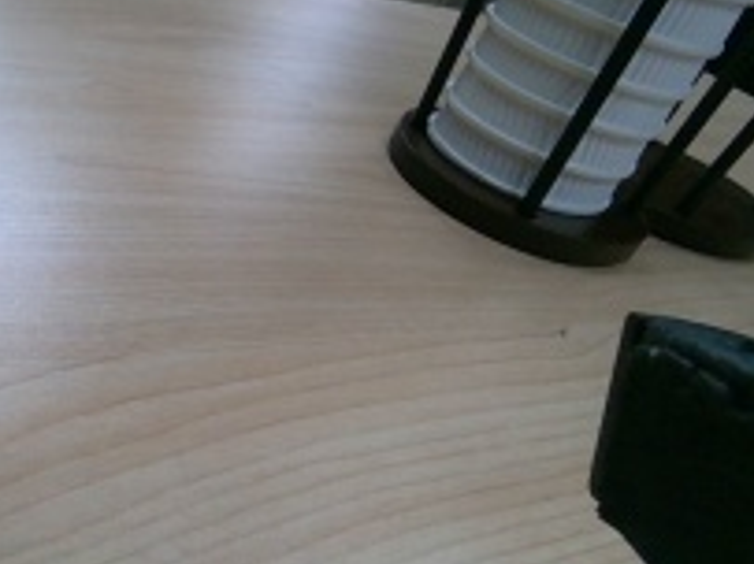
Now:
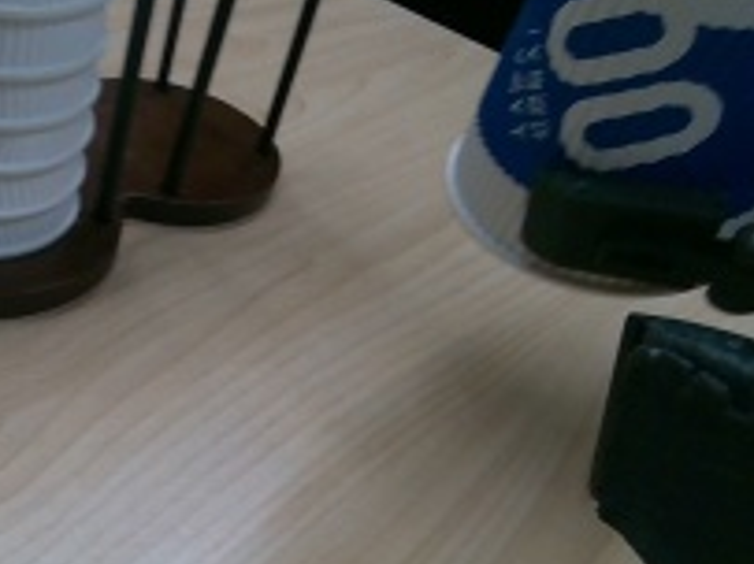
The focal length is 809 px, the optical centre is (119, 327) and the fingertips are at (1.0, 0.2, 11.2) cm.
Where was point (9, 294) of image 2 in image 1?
[566, 239]
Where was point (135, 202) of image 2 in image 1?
[653, 215]
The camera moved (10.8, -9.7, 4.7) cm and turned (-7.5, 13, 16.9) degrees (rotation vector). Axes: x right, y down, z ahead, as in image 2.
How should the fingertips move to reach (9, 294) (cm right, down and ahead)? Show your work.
In image 1: (566, 239)
Lens distortion: small
With the camera's turn undone = (566, 239) rotated by (7.5, -13, -16.9) degrees = (306, 49)
Disparity in x = 306 − 9 = 297 px
Pixels from centre = 306 − 119 = 187 px
Depth = (focal length × move right − pixels from centre × move ahead) ÷ disparity = (809 × 10.8 − 187 × 4.7) ÷ 297 = (8737.2 − 878.9) ÷ 297 = 7858.3 ÷ 297 = 26.5 cm
Right of the camera = (x − centre x) × depth ÷ focal length = (9 − 119) × 26.5 ÷ 809 = -3.6 cm
Down from the camera = (y − centre y) × depth ÷ focal length = (294 − 327) × 26.5 ÷ 809 = -1.1 cm
From the fingertips = (right, down, depth) − fingertips = (-3.6, -1.1, 26.5) − (1.0, 0.2, 11.2) = (-4.6, -1.3, 15.3) cm
Between the fingers? no
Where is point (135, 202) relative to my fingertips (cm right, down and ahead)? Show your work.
In image 1: (653, 215)
Lens distortion: small
With the camera's turn undone = (653, 215) rotated by (7.5, -13, -16.9) degrees = (372, 8)
Disparity in x = 372 − 135 = 237 px
Pixels from centre = 372 − 119 = 253 px
Depth = (focal length × move right − pixels from centre × move ahead) ÷ disparity = (809 × 10.8 − 253 × 4.7) ÷ 237 = (8737.2 − 1189.1) ÷ 237 = 7548.1 ÷ 237 = 31.8 cm
Right of the camera = (x − centre x) × depth ÷ focal length = (135 − 119) × 31.8 ÷ 809 = 0.6 cm
Down from the camera = (y − centre y) × depth ÷ focal length = (202 − 327) × 31.8 ÷ 809 = -4.9 cm
From the fingertips = (right, down, depth) − fingertips = (0.6, -4.9, 31.8) − (1.0, 0.2, 11.2) = (-0.4, -5.1, 20.6) cm
Between the fingers? no
